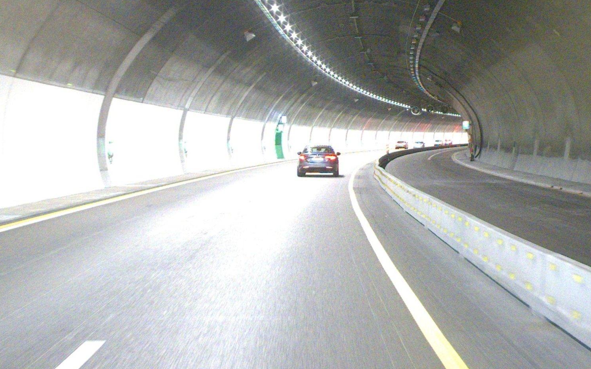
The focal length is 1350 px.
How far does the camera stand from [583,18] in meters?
42.4

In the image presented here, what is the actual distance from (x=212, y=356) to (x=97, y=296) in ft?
12.8

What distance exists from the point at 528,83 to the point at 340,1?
399 inches

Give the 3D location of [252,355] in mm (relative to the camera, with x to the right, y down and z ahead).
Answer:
(-303, 1209, 9655)

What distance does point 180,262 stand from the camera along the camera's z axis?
670 inches

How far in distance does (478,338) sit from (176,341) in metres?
2.32

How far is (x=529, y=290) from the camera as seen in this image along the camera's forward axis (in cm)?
1284

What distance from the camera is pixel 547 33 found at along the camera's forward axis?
4984 cm

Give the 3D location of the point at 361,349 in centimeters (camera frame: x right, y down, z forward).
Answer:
(49, 120, 998)

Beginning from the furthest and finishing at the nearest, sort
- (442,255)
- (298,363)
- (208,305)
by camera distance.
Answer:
(442,255) → (208,305) → (298,363)

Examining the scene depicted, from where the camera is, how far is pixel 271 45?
71393 mm

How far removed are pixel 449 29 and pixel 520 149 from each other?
397 inches

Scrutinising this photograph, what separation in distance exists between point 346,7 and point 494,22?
37.4 feet

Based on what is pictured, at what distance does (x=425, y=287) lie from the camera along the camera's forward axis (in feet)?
46.3

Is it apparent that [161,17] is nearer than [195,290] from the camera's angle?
No

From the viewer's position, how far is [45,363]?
9312 millimetres

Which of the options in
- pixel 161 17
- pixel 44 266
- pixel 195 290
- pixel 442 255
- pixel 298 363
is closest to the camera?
pixel 298 363

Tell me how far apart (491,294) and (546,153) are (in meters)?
51.4

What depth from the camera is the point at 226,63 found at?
212 ft

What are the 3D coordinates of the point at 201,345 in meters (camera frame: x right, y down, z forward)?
(-0.70, 1.19, 10.12)

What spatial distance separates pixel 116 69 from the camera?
42.0 metres

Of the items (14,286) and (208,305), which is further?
(14,286)

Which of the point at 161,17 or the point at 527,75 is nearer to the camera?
the point at 161,17
